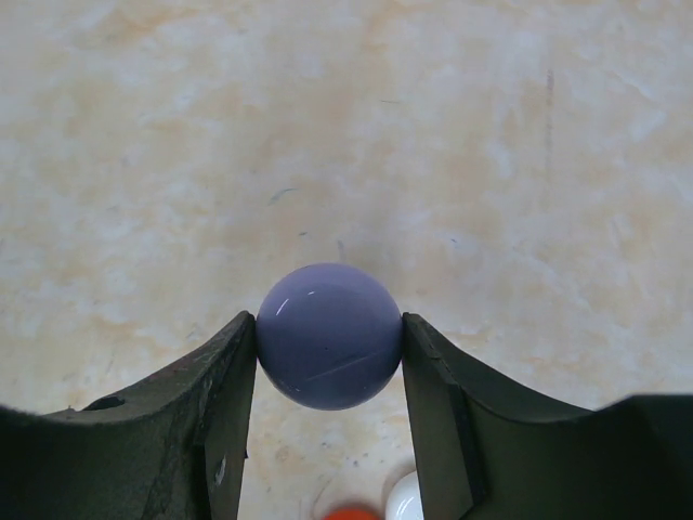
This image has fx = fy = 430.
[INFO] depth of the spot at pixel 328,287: 13.0 centimeters
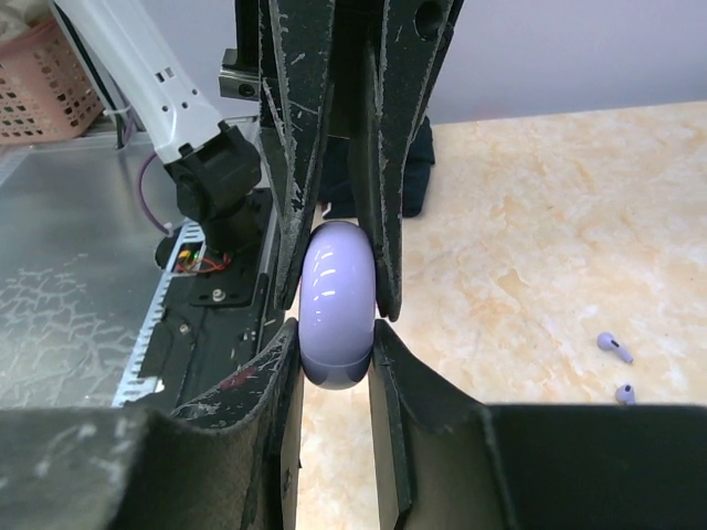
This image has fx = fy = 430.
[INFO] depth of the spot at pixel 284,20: 10.6 centimeters
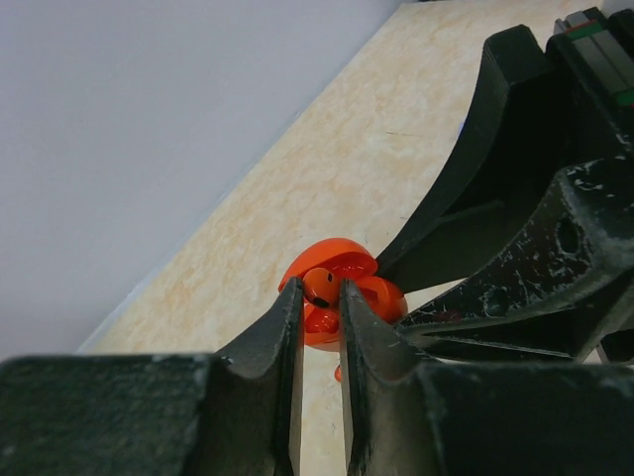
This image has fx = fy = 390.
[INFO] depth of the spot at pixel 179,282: 64.8 centimeters
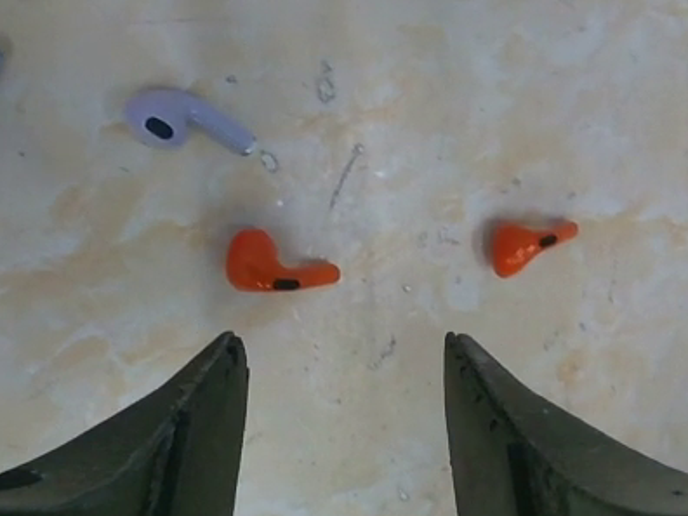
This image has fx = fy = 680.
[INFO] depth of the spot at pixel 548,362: 23.0 centimeters
